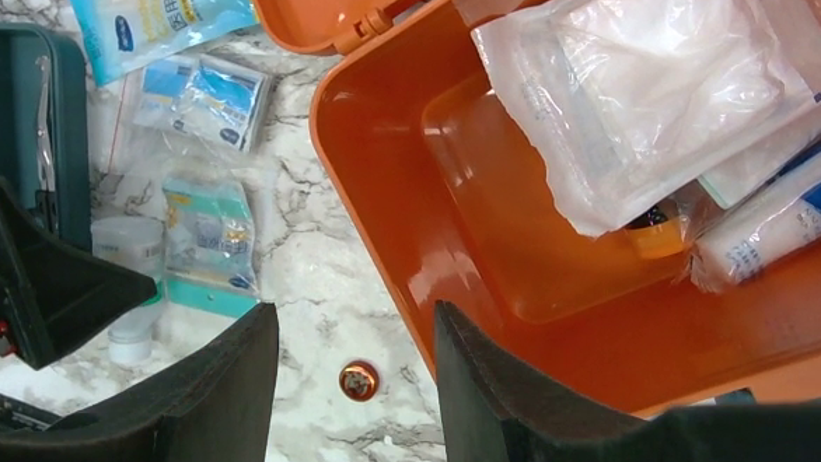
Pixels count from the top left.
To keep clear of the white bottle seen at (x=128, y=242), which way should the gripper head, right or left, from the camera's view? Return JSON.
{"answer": "right"}

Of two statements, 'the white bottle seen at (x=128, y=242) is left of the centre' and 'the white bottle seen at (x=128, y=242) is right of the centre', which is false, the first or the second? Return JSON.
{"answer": "the second"}

